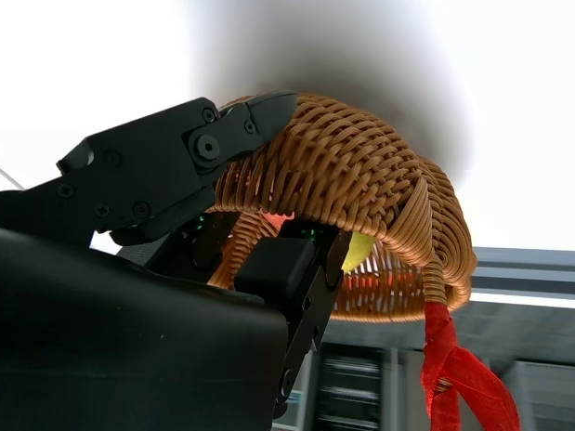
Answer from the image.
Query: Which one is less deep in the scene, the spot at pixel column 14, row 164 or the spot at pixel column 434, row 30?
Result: The spot at pixel column 434, row 30.
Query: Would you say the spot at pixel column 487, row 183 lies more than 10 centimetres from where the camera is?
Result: Yep.
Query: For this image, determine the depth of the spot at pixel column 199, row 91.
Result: 23.5 centimetres.
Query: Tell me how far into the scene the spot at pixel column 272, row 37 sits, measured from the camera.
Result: 19.7 centimetres.
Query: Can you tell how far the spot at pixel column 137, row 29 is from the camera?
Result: 20.6 centimetres.
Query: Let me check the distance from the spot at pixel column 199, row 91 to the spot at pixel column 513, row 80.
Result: 18.2 centimetres.
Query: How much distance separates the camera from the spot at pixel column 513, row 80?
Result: 19.3 centimetres.
